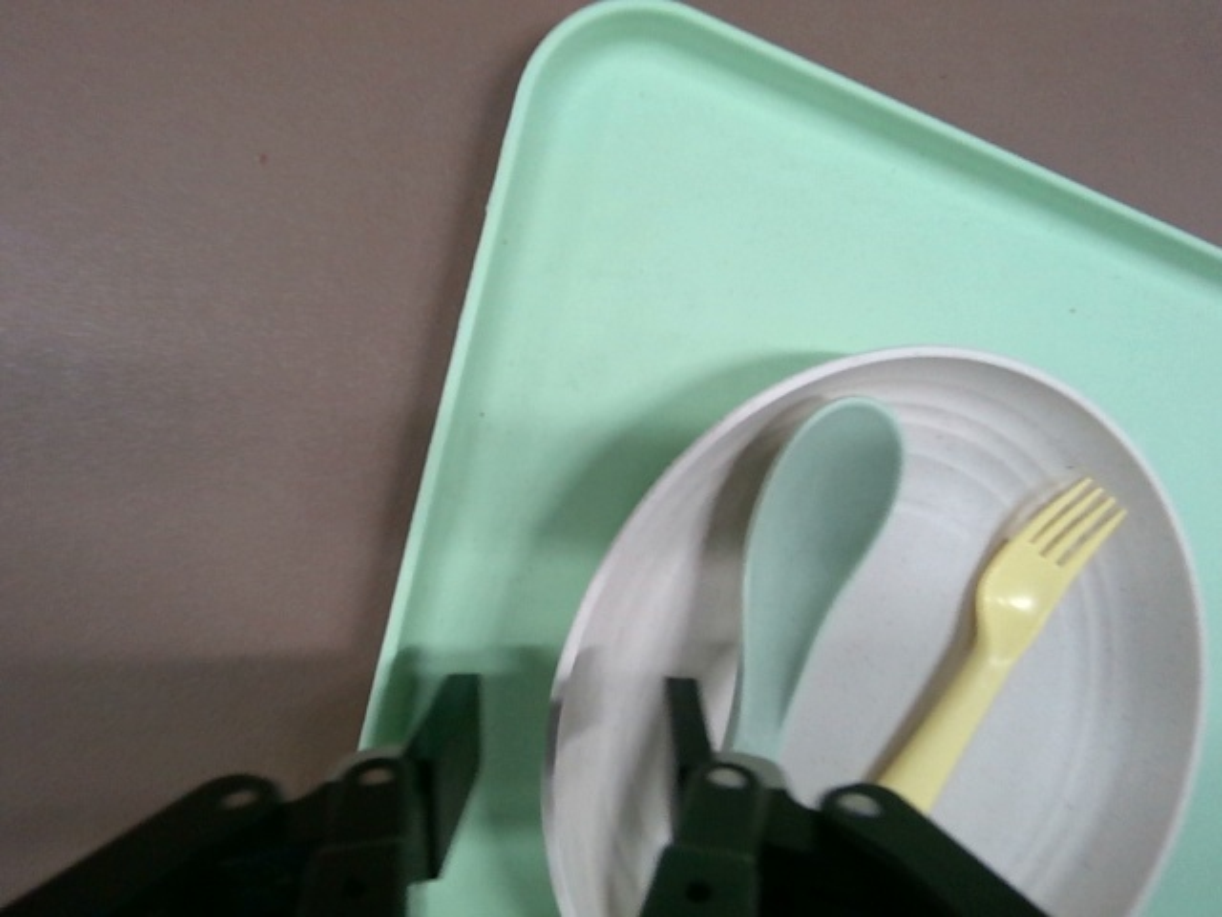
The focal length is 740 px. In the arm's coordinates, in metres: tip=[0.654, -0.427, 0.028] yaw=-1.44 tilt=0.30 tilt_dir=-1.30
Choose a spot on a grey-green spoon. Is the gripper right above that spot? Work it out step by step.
Grey-green spoon: pixel (829, 488)
Spot straight below the gripper: (569, 744)
Error right in the image ≈ 0.069 m
Error up in the image ≈ 0.055 m
Image right, in the arm's axes = (cos(yaw), sin(yaw)) = (cos(-1.44), sin(-1.44)) = (0.130, -0.991)
Image up, in the arm's axes = (-sin(yaw), cos(yaw)) = (0.991, 0.130)
Move = error right * image right + error up * image up = 0.069 * (0.130, -0.991) + 0.055 * (0.991, 0.130) = (0.063, -0.061) m
Target = tip + move = (0.654, -0.427) + (0.063, -0.061) = (0.717, -0.488) m
Length of the move = sqrt(0.063^2 + (-0.061)^2) = 0.088 m
Lined up (within 0.02 m)? 0.088 >= 0.02, so no
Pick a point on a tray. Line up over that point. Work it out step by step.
Tray: pixel (718, 218)
Spot straight below the gripper: (569, 744)
Error right in the image ≈ 0.047 m
Error up in the image ≈ 0.124 m
Image right, in the arm's axes = (cos(yaw), sin(yaw)) = (cos(-1.44), sin(-1.44)) = (0.130, -0.991)
Image up, in the arm's axes = (-sin(yaw), cos(yaw)) = (0.991, 0.130)
Move = error right * image right + error up * image up = 0.047 * (0.130, -0.991) + 0.124 * (0.991, 0.130) = (0.129, -0.030) m
Target = tip + move = (0.654, -0.427) + (0.129, -0.030) = (0.783, -0.457) m
Length of the move = sqrt(0.129^2 + (-0.030)^2) = 0.132 m
Lined up to begin with (within 0.02 m)? 0.132 >= 0.02, so no
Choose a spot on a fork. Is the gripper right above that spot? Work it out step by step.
Fork: pixel (1028, 574)
Spot straight below the gripper: (569, 744)
Error right in the image ≈ 0.140 m
Error up in the image ≈ 0.026 m
Image right, in the arm's axes = (cos(yaw), sin(yaw)) = (cos(-1.44), sin(-1.44)) = (0.130, -0.991)
Image up, in the arm's axes = (-sin(yaw), cos(yaw)) = (0.991, 0.130)
Move = error right * image right + error up * image up = 0.140 * (0.130, -0.991) + 0.026 * (0.991, 0.130) = (0.044, -0.135) m
Target = tip + move = (0.654, -0.427) + (0.044, -0.135) = (0.698, -0.562) m
Length of the move = sqrt(0.044^2 + (-0.135)^2) = 0.142 m
Lined up (within 0.02 m)? 0.142 >= 0.02, so no
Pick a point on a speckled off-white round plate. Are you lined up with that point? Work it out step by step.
Speckled off-white round plate: pixel (1066, 791)
Spot straight below the gripper: (569, 744)
Error right in the image ≈ 0.156 m
Error up in the image ≈ -0.042 m
Image right, in the arm's axes = (cos(yaw), sin(yaw)) = (cos(-1.44), sin(-1.44)) = (0.130, -0.991)
Image up, in the arm's axes = (-sin(yaw), cos(yaw)) = (0.991, 0.130)
Move = error right * image right + error up * image up = 0.156 * (0.130, -0.991) + (-0.042) * (0.991, 0.130) = (-0.021, -0.160) m
Target = tip + move = (0.654, -0.427) + (-0.021, -0.160) = (0.633, -0.587) m
Length of the move = sqrt((-0.021)^2 + (-0.160)^2) = 0.161 m
Lined up (within 0.02 m)? 0.161 >= 0.02, so no
